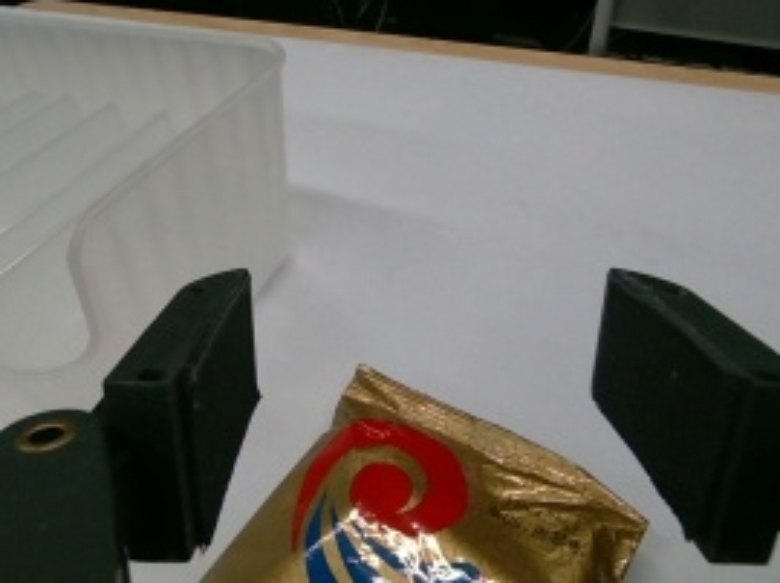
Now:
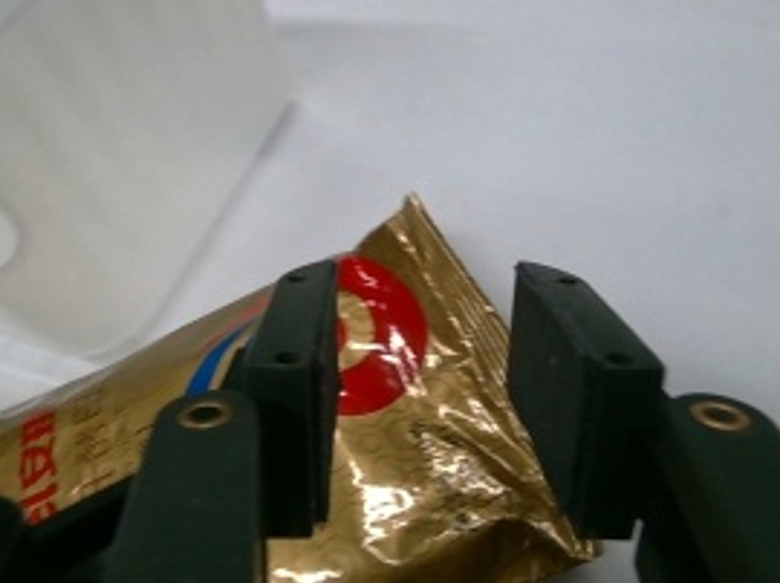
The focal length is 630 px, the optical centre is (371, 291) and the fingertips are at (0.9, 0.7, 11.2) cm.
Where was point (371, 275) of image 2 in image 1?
[379, 429]
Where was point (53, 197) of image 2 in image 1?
[122, 314]
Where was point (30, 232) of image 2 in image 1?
[99, 339]
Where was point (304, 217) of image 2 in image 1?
[294, 354]
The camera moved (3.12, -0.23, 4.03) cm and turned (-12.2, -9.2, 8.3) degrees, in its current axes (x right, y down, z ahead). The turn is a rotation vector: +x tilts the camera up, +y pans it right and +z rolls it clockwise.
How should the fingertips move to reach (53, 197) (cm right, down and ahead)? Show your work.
Match in image 1: (122, 314)
Lens distortion: small
Corrected for the turn = (122, 314) rotated by (12.2, 9.2, -8.3) degrees = (227, 209)
Disparity in x = 227 - 53 = 174 px
Pixels from centre = 227 - 371 = -144 px
Depth = (focal length × move right - pixels from centre × move ahead) / disparity = (630 × 3.12 - (-144) × 4.03) / 174 = (1965.6 - (-580.32)) / 174 = 2545.92 / 174 = 14.6 cm
Right of the camera = (x - centre x) × depth / focal length = (53 - 371) × 14.6 / 630 = -7.4 cm
Down from the camera = (y - centre y) × depth / focal length = (197 - 291) × 14.6 / 630 = -2.2 cm
From the fingertips = (right, down, depth) - fingertips = (-7.4, -2.2, 14.6) - (0.9, 0.7, 11.2) = (-8.3, -2.9, 3.4) cm
If I closed now, would that point be between the fingertips? no
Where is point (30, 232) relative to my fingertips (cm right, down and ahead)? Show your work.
Match in image 1: (99, 339)
Lens distortion: small
Corrected for the turn = (99, 339) rotated by (12.2, 9.2, -8.3) degrees = (212, 235)
Disparity in x = 212 - 30 = 182 px
Pixels from centre = 212 - 371 = -159 px
Depth = (focal length × move right - pixels from centre × move ahead) / disparity = (630 × 3.12 - (-159) × 4.03) / 182 = (1965.6 - (-640.77)) / 182 = 2606.37 / 182 = 14.3 cm
Right of the camera = (x - centre x) × depth / focal length = (30 - 371) × 14.3 / 630 = -7.7 cm
Down from the camera = (y - centre y) × depth / focal length = (232 - 291) × 14.3 / 630 = -1.3 cm
From the fingertips = (right, down, depth) - fingertips = (-7.7, -1.3, 14.3) - (0.9, 0.7, 11.2) = (-8.6, -2.0, 3.1) cm
If I closed now, would that point be between the fingertips? no
